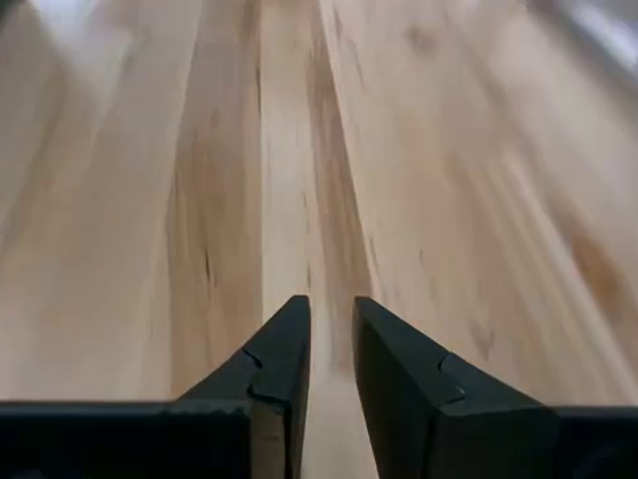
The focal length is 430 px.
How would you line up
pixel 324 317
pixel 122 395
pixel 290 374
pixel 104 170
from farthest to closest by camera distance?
pixel 104 170 → pixel 324 317 → pixel 122 395 → pixel 290 374

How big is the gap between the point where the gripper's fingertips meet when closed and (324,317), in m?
0.062

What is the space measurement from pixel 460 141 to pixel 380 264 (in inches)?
3.67

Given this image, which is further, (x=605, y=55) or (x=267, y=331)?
(x=605, y=55)

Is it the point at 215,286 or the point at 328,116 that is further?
the point at 328,116

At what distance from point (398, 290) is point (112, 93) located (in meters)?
0.199

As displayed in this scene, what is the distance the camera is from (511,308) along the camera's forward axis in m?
0.177

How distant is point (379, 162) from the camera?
0.729 feet

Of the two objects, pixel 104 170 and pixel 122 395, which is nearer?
pixel 122 395

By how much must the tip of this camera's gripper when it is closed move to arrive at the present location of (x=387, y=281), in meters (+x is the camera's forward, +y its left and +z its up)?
(0.072, -0.024, 0.002)

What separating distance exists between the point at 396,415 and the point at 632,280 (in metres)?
0.165

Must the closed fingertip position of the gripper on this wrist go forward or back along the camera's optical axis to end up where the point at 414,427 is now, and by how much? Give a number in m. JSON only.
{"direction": "back", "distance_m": 0.042}

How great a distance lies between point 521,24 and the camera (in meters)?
0.313

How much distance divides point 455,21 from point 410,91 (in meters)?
0.096

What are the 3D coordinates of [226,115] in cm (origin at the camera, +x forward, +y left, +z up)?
(23.9, 5.2, 6.9)

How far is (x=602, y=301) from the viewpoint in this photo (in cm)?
18.2

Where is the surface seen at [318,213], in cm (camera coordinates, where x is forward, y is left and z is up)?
(20.0, 0.1, 1.2)

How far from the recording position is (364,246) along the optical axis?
191 mm

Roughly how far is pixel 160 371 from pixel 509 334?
0.134 metres

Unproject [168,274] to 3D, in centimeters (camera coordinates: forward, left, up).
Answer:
(17.7, 6.3, -1.5)

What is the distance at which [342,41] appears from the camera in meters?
0.290

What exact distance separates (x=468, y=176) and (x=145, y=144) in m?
0.167

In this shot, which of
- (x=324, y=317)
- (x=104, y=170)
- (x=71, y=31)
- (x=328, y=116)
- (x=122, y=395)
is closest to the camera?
(x=122, y=395)

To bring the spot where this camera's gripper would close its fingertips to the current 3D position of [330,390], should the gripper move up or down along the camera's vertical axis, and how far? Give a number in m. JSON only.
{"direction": "down", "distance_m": 0.034}

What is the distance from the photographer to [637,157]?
233 millimetres

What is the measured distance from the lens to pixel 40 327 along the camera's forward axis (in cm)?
16.1

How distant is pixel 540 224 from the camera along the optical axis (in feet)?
0.668
